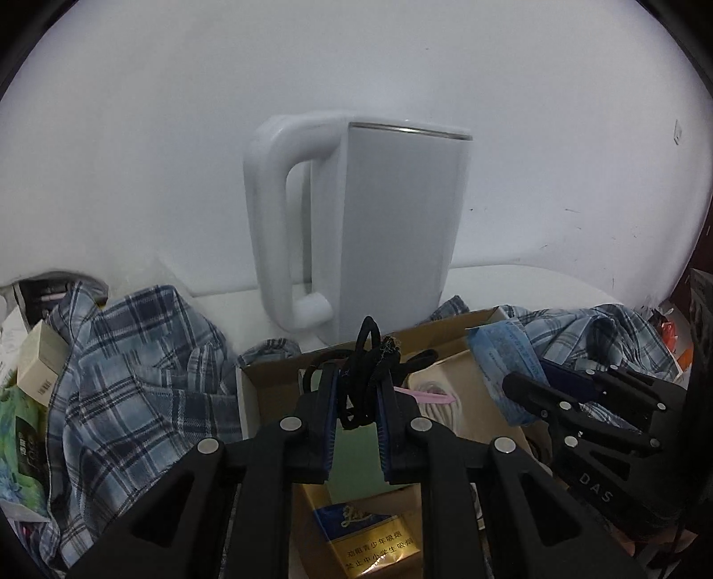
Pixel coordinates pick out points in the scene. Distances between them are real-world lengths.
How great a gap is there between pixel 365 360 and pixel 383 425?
0.124 ft

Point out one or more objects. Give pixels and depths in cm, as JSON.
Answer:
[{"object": "blue-and-gold packet", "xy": [370, 535], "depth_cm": 12.6}, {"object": "cardboard box", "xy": [268, 383], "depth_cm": 19.8}]

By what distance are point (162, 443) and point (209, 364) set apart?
0.084 m

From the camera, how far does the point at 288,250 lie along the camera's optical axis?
175 millimetres

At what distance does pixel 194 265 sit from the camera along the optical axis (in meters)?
0.303

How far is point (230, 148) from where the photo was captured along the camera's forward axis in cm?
22.6

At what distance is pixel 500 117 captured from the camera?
256 mm

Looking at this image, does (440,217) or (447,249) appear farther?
(447,249)

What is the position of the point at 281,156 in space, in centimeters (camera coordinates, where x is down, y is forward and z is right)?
(-8.0, 13.3, -4.1)

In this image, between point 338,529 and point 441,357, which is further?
point 441,357

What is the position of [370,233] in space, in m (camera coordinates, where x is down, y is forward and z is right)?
(-0.048, 0.192, 0.011)

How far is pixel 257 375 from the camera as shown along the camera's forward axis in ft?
0.615

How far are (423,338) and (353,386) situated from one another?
0.447 feet

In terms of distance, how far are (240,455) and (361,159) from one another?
167 mm

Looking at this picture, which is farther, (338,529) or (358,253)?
(358,253)

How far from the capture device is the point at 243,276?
0.335m

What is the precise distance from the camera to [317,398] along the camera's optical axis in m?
0.093

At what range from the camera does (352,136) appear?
14.8 cm
